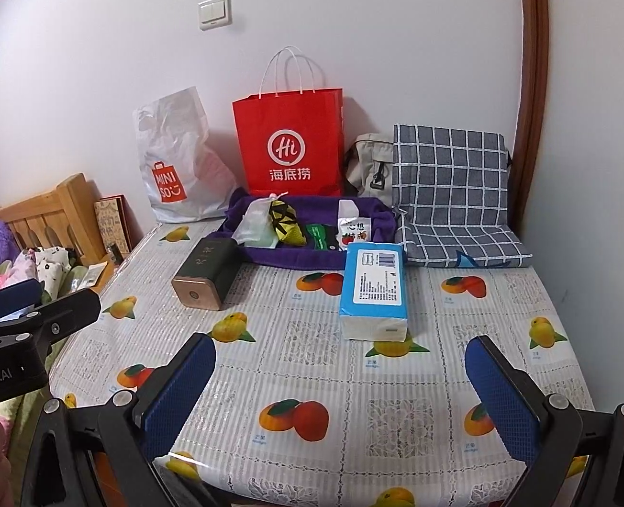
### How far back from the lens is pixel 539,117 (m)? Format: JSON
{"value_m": 0.521}

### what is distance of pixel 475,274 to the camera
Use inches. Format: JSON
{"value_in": 18.8}

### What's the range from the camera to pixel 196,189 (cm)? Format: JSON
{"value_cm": 63.0}

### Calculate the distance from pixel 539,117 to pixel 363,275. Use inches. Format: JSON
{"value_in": 24.7}

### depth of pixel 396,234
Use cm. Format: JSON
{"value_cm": 55.1}

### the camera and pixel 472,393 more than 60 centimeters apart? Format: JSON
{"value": false}

